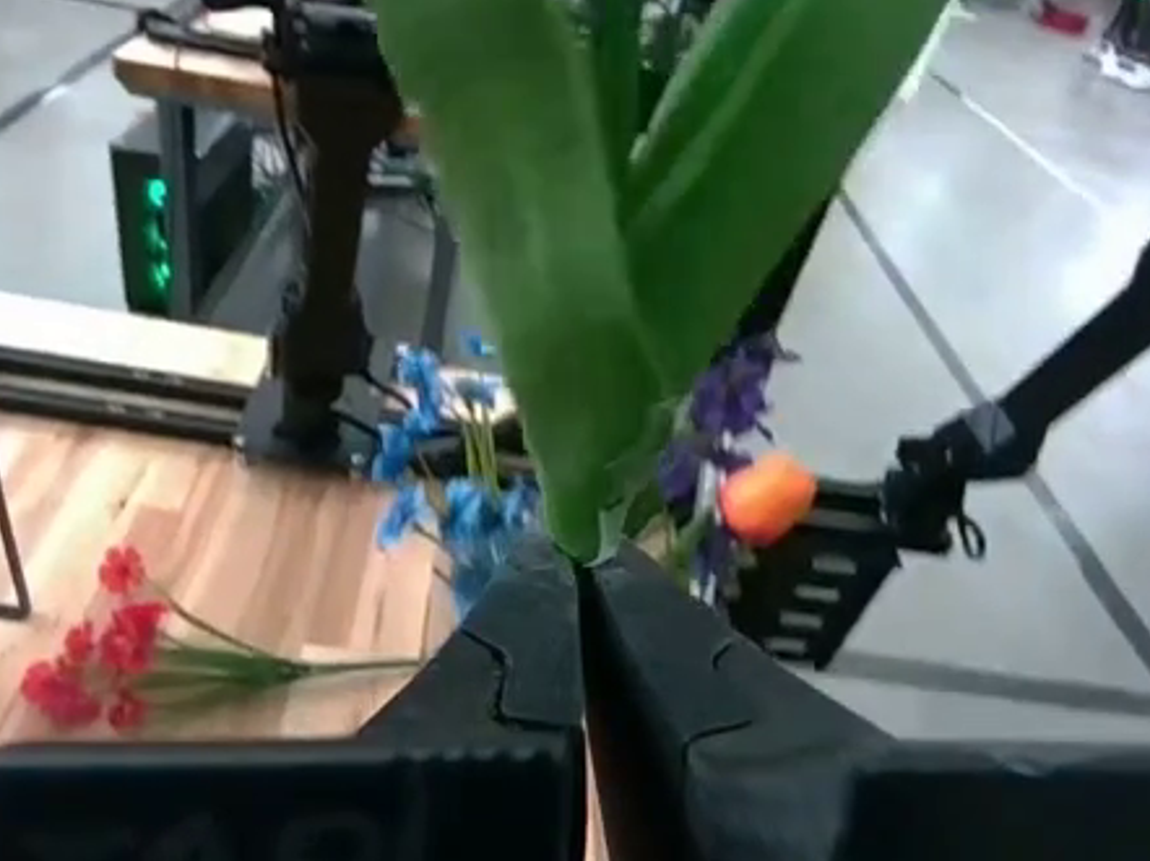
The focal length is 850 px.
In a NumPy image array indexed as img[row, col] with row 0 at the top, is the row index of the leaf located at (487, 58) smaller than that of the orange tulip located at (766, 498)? Yes.
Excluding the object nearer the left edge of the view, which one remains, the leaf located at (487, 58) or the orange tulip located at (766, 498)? The orange tulip.
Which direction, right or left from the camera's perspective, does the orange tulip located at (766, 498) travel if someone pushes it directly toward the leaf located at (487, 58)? Left.
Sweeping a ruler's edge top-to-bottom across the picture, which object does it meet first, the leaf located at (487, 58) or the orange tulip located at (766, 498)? The leaf.
